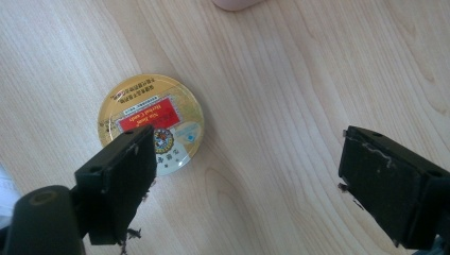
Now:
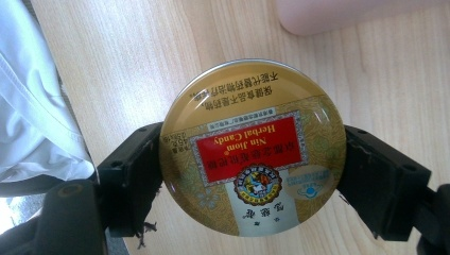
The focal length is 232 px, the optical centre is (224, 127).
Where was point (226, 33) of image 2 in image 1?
[159, 24]
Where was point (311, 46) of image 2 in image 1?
[252, 21]
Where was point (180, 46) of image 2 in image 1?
[111, 46]
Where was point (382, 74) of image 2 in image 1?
[331, 37]
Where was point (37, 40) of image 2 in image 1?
out of view
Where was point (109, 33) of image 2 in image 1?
[23, 47]
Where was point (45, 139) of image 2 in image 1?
out of view
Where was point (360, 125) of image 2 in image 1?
[325, 93]
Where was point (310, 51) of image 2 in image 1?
[252, 27]
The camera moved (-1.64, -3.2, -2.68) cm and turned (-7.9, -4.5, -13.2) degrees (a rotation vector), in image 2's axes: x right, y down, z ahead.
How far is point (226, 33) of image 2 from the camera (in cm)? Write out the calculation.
Match in image 1: (159, 24)
Lens distortion: small
Corrected for the turn = (159, 24) rotated by (7.9, 4.5, 13.2) degrees = (204, -26)
Shift in y = -26 - 33 = -59 px
Pixels from centre = -26 - 127 = -153 px
Depth = (focal length · move down - pixels from centre · move ahead) / shift = (232 · (-3.2) - (-153) · (-2.68)) / (-59) = (-742.4 - 410.04) / (-59) = -1152.44 / (-59) = 19.5 cm
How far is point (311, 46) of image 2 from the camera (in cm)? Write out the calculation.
Match in image 1: (252, 21)
Lens distortion: small
Corrected for the turn = (252, 21) rotated by (7.9, 4.5, 13.2) degrees = (303, -10)
Shift in y = -10 - 46 = -56 px
Pixels from centre = -10 - 127 = -137 px
Depth = (focal length · move down - pixels from centre · move ahead) / shift = (232 · (-3.2) - (-137) · (-2.68)) / (-56) = (-742.4 - 367.16) / (-56) = -1109.56 / (-56) = 19.8 cm
